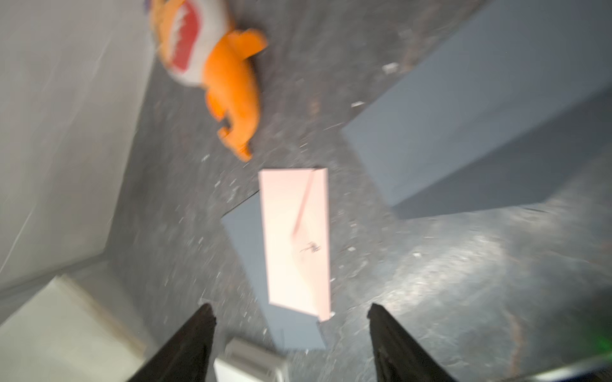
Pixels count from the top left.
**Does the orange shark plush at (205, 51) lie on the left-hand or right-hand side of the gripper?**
left

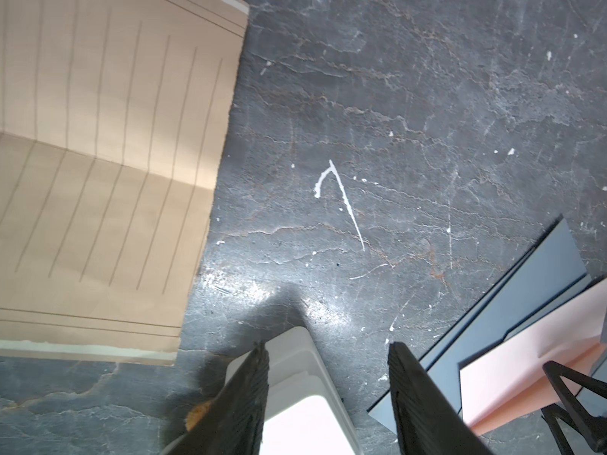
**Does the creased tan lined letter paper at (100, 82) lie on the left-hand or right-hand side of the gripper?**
left

